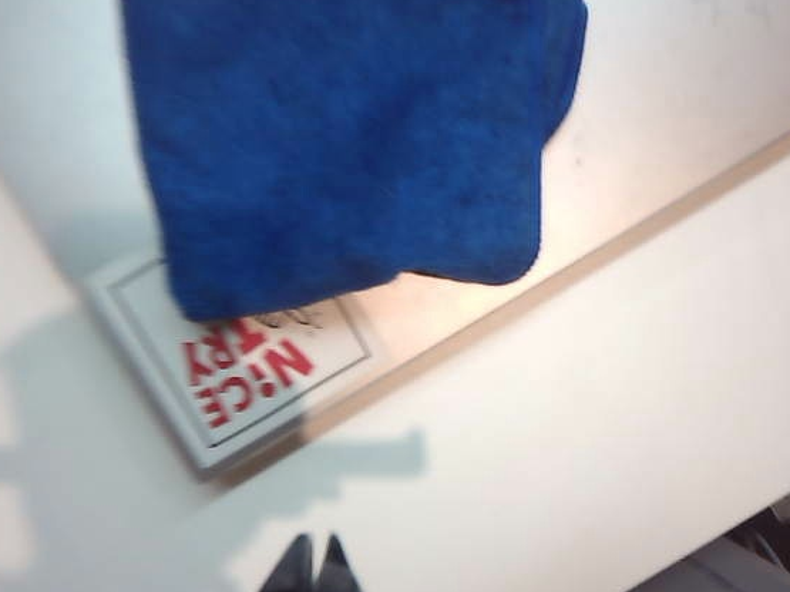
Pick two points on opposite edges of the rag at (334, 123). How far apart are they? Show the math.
Real size: about 16.4 cm
Opposite edges: (140, 146), (572, 96)
Size in pixels = sqrt((572 - 140)^2 + (146 - 96)^2) = 435 px
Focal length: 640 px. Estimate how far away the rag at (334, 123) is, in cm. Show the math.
Distance = focal length * real size / size in pixels = 640 * 16.4 / 435 = 24.1 cm
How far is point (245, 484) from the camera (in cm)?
29.1
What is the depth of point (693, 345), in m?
0.285
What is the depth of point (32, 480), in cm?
29.2
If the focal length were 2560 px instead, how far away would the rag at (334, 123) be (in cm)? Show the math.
Distance = focal length * real size / size in pixels = 2560 * 16.4 / 435 = 96.5 cm
